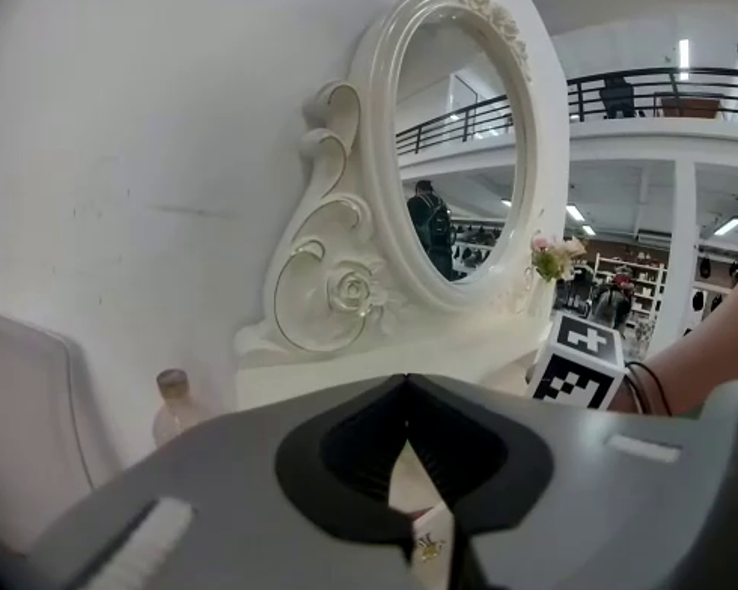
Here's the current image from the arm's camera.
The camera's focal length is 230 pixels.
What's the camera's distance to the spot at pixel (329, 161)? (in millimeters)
The spot at pixel (329, 161) sits about 222 millimeters away.
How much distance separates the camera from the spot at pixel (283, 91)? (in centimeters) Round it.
The depth is 20 centimeters.
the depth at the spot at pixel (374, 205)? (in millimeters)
I'd say 253 millimeters.
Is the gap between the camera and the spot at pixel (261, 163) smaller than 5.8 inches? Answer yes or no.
no
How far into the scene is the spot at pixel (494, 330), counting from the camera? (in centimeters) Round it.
The spot at pixel (494, 330) sits about 47 centimeters away.
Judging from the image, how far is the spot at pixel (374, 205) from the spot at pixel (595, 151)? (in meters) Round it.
Around 3.39 meters.
